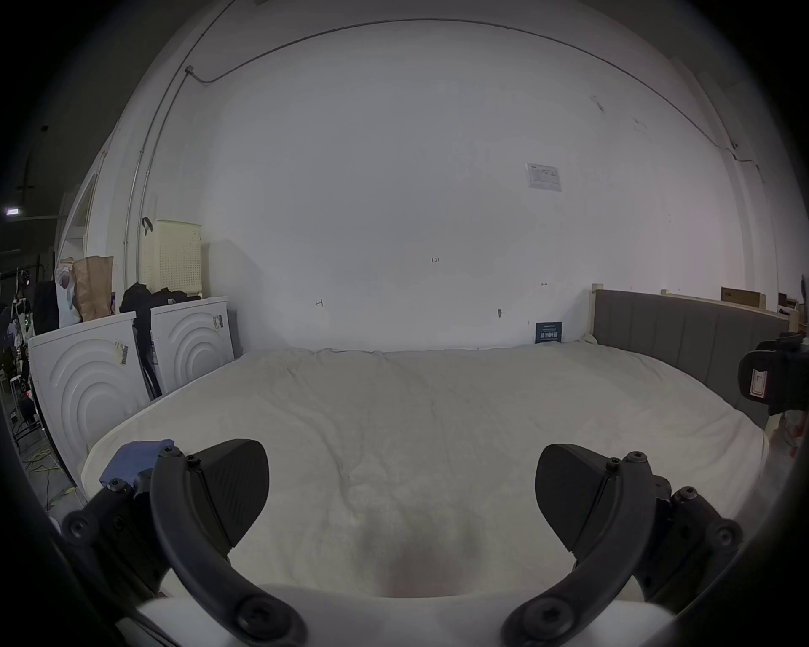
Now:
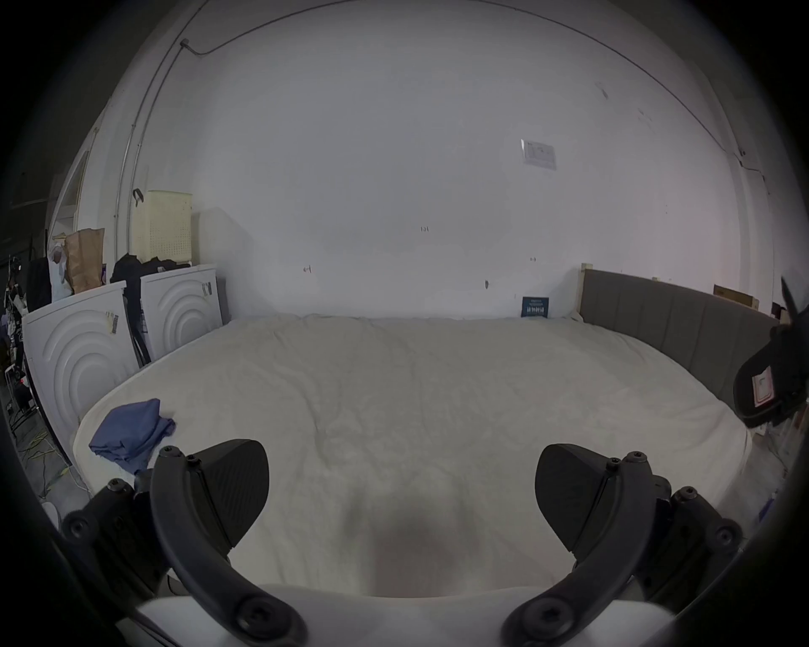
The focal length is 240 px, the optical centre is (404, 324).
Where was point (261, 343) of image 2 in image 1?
[274, 379]
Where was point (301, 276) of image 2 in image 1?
[313, 310]
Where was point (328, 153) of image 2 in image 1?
[336, 186]
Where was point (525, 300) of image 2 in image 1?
[538, 326]
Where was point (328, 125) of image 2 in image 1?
[335, 157]
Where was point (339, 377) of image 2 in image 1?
[358, 418]
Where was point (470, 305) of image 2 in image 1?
[484, 334]
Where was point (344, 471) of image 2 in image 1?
[372, 518]
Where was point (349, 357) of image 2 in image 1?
[367, 395]
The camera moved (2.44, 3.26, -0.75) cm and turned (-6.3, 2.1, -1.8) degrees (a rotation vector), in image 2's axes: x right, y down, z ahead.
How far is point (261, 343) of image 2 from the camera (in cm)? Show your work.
In image 1: (274, 379)
Lens distortion: too large to triangulate
Depth: about 80.5 cm
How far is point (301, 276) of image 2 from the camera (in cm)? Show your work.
In image 1: (313, 310)
Lens distortion: too large to triangulate
Depth: about 125.3 cm
